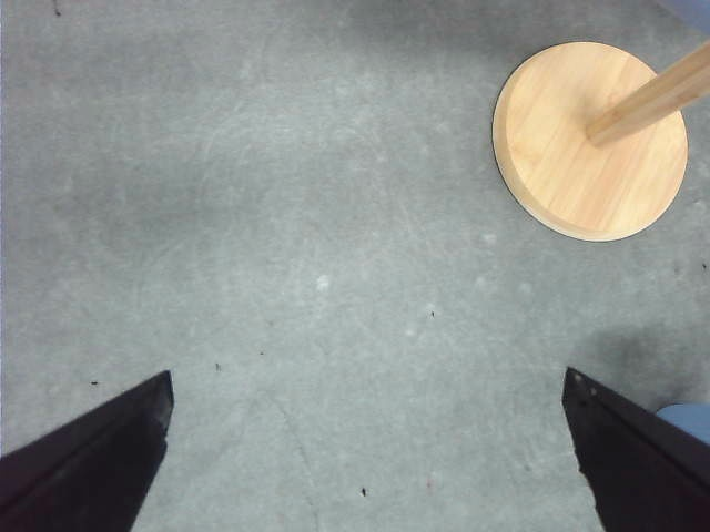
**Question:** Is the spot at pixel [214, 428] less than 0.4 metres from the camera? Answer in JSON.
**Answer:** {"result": true}

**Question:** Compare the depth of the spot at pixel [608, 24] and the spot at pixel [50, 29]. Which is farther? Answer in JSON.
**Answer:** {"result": "spot at pixel [608, 24]"}

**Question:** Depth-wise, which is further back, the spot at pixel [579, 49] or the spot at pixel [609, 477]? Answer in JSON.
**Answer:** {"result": "spot at pixel [579, 49]"}

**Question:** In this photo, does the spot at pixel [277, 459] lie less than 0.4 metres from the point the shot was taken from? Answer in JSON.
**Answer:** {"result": true}

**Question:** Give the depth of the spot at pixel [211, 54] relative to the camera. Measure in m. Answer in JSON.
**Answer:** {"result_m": 0.355}

